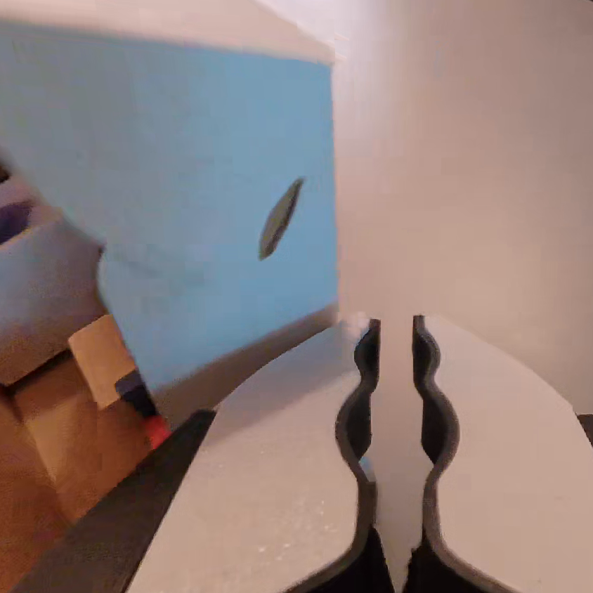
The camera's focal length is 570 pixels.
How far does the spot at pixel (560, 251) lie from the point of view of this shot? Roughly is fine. 0.24m
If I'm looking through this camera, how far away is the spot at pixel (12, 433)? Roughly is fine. 0.25m
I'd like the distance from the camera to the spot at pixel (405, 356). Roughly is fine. 0.23m
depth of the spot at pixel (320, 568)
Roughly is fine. 0.07m
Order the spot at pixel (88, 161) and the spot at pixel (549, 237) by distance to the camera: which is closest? the spot at pixel (88, 161)
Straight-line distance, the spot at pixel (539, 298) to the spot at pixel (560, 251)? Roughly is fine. 0.03m
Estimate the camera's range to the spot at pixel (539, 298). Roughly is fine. 0.23m
